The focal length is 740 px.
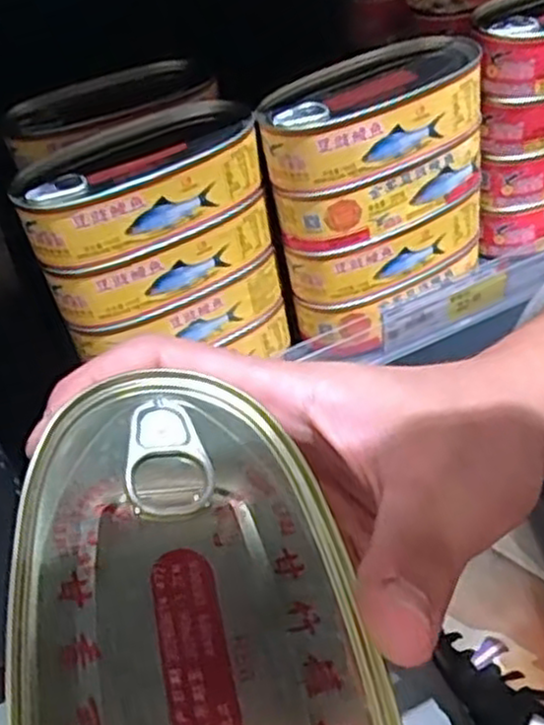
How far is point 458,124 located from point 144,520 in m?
0.355

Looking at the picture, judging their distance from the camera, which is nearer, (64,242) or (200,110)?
(64,242)

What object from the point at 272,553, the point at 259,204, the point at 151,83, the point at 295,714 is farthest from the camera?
the point at 151,83

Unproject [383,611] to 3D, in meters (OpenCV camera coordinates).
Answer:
(0.022, 0.049, 0.151)

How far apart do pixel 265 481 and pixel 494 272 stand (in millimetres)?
370

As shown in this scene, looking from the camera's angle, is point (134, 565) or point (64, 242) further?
point (64, 242)

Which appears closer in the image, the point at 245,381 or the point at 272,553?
the point at 272,553

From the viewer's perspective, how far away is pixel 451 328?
52.5 cm

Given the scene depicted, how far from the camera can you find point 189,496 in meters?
0.177

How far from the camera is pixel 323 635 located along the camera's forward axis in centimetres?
16.2

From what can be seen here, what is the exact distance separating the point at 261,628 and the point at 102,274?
0.289m

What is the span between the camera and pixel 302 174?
0.427 metres

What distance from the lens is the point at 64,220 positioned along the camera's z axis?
1.272 feet

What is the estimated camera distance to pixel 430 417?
20.9 centimetres

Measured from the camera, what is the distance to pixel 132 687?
0.147 meters

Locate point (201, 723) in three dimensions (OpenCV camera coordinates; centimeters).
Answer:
(-1.4, 7.0, 14.7)

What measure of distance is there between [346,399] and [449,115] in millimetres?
286

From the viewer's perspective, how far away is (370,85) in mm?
444

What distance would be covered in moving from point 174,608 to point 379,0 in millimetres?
522

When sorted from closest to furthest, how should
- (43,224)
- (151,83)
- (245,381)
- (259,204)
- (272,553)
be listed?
1. (272,553)
2. (245,381)
3. (43,224)
4. (259,204)
5. (151,83)

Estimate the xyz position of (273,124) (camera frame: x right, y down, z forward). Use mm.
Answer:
(1, -137, 424)

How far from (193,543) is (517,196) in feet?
1.448

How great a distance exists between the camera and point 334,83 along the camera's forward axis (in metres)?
0.455
